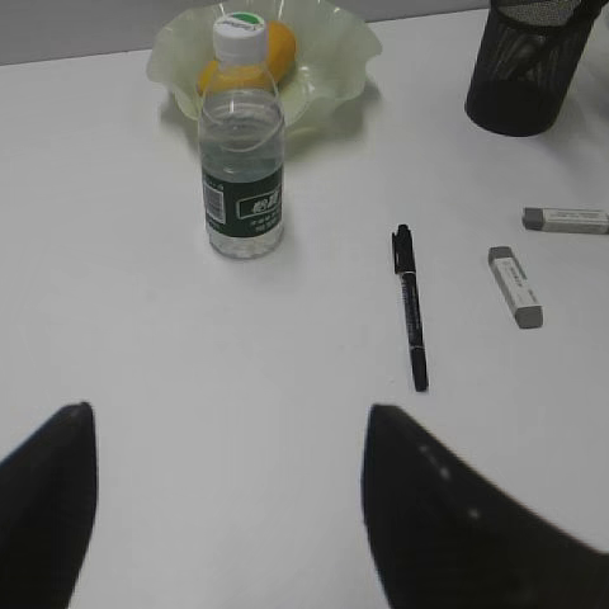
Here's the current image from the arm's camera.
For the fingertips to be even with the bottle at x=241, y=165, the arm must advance 31.2 cm.
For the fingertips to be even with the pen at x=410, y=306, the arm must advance 29.5 cm.
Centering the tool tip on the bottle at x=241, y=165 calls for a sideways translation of 1.4 cm right.
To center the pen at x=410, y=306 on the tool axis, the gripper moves 13.0 cm right and 9.4 cm down.
